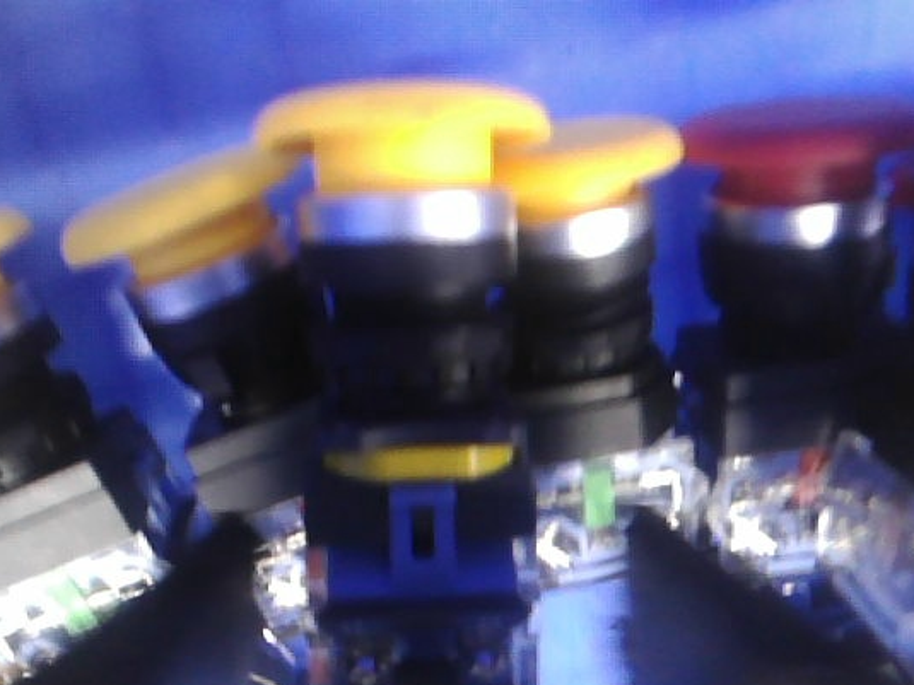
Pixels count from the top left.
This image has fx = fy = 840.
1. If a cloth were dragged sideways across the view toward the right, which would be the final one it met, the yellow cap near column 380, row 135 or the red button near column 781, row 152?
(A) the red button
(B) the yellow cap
A
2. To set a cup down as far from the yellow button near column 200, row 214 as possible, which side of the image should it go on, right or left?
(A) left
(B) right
B
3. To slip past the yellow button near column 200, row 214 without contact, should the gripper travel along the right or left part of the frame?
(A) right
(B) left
A
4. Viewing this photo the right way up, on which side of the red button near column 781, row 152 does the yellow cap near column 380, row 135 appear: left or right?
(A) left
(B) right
A
